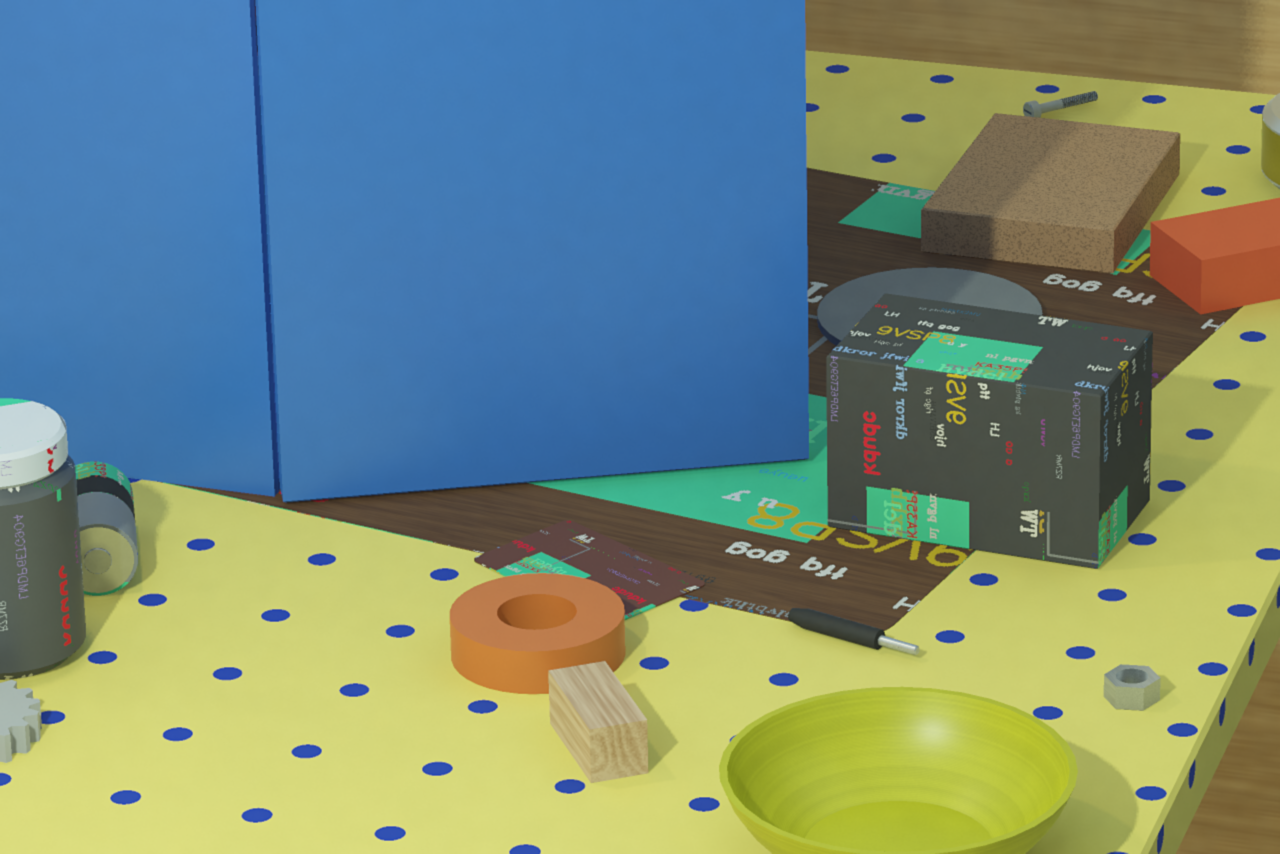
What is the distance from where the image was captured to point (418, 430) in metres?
2.488

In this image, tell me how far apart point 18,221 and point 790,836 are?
522mm

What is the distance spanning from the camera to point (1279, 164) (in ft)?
9.114

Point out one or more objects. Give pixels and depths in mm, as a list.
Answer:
- bolt (1057, 104): 2879 mm

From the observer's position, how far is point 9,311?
250.9 centimetres

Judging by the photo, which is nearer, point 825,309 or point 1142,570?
point 1142,570

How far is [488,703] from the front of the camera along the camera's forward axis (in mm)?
2328

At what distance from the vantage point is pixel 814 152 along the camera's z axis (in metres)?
2.845

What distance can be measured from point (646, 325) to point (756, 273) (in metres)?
0.051

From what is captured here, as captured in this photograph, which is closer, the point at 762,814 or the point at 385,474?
the point at 762,814

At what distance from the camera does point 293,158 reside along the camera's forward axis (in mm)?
2429

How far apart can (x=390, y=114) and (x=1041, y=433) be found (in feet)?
0.975

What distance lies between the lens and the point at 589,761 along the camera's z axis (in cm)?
226.3

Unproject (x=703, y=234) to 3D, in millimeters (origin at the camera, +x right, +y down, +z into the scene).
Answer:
(27, -80, 2471)

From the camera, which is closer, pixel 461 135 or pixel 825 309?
pixel 461 135

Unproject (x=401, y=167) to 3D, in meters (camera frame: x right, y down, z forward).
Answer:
(-0.098, -0.107, 2.438)

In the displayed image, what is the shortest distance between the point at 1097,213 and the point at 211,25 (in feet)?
1.595

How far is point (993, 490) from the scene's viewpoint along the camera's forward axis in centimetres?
242.8
